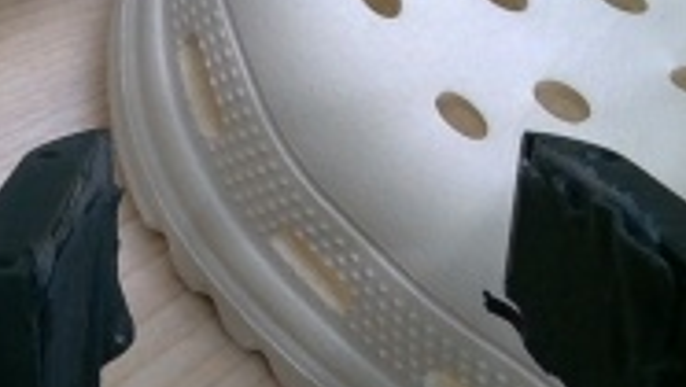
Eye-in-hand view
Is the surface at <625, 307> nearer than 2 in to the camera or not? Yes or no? no
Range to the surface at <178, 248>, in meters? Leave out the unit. 0.157
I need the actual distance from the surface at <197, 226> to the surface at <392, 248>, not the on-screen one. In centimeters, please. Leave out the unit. 4.1
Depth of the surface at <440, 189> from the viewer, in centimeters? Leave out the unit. 12.8
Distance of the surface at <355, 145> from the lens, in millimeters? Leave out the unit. 129
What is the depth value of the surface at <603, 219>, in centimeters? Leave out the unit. 8.5
